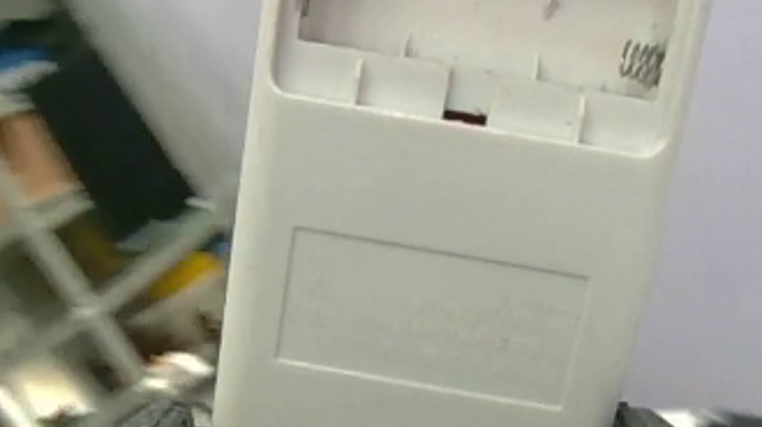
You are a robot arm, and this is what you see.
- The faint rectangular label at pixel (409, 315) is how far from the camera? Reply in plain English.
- From where the picture was taken, the faint rectangular label at pixel (409, 315) is about 13.2 cm away.
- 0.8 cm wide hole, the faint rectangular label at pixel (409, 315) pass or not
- No
